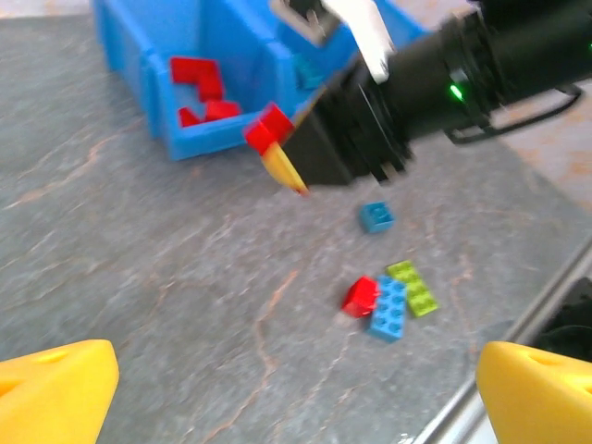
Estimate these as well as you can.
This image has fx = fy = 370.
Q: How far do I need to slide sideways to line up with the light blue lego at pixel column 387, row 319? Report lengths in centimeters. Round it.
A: Right 9 cm.
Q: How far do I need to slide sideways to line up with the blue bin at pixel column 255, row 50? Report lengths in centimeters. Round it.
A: Left 5 cm.
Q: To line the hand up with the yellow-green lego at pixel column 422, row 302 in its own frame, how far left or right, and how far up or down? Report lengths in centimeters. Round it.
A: Right 14 cm / down 18 cm.
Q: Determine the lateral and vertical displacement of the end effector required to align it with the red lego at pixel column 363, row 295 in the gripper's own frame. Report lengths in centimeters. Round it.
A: Right 7 cm / down 15 cm.
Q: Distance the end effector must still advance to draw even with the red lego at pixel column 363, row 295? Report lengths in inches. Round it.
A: 9 in.
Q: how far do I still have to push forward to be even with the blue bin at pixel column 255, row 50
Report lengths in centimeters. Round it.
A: 42 cm.
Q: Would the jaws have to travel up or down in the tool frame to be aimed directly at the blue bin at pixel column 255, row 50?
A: Up.
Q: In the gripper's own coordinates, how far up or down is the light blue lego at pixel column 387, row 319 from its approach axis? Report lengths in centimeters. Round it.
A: Down 17 cm.
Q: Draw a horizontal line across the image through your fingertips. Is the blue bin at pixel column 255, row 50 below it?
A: No.
